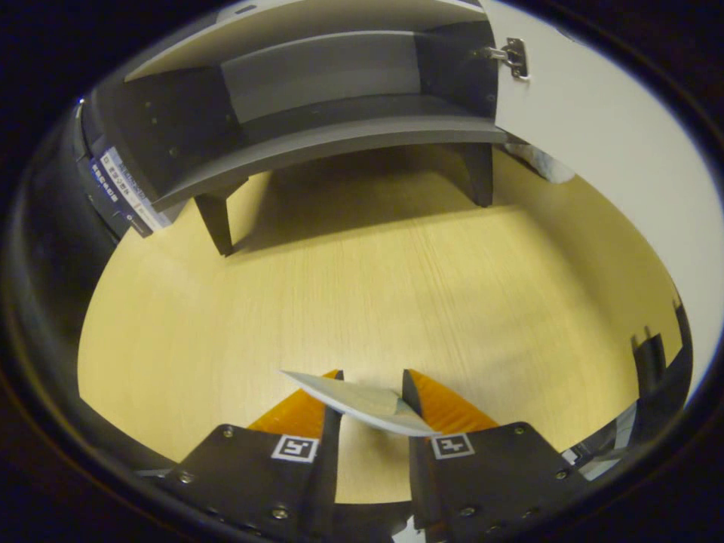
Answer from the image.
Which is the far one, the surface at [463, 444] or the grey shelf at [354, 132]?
The grey shelf at [354, 132].
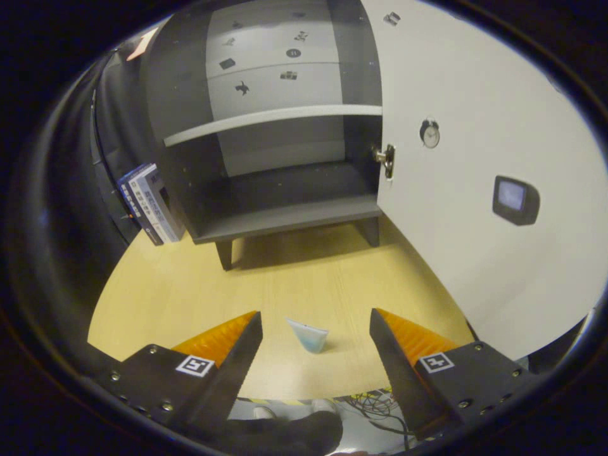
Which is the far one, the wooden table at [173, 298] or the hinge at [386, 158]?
The wooden table.
